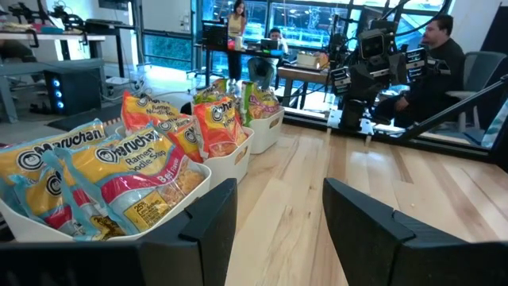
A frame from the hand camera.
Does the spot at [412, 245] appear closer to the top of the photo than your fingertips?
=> No.
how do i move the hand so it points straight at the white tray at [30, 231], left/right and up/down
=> About 9 inches to the left and 4 inches down.
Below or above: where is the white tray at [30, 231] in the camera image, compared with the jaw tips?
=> In the camera image, the white tray at [30, 231] is below the jaw tips.
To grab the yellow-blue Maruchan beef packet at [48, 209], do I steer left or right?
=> Left, no doubt.
